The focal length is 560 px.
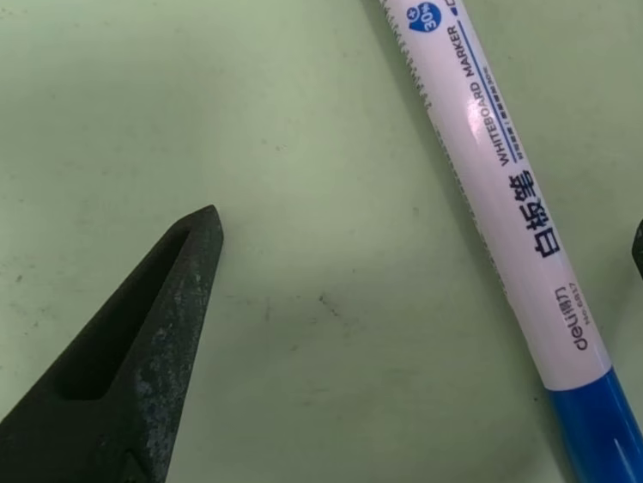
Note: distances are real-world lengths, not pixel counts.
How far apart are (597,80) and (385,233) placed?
0.063 meters

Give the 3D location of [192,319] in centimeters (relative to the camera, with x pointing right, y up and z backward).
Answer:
(-2.4, -1.5, -10.6)

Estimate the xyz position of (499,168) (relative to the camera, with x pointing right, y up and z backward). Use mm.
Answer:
(37, 15, -113)

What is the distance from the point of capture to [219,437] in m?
0.131

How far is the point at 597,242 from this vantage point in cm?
12.6

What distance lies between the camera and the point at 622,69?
0.126 m

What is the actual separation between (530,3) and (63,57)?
11.0 centimetres

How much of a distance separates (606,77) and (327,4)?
0.069m

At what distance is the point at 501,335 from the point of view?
0.127m

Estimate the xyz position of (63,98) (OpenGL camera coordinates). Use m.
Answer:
(-0.058, 0.033, -0.134)

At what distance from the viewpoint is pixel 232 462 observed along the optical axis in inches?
5.14

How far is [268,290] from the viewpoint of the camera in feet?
0.428

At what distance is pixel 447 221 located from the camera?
128 millimetres

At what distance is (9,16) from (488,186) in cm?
11.5

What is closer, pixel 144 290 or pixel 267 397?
pixel 144 290

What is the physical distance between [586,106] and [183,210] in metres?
0.098

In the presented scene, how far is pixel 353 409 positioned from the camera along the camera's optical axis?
12.9 centimetres

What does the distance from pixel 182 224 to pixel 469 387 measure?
0.244ft

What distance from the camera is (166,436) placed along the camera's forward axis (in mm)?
92

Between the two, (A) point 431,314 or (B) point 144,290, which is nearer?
(B) point 144,290
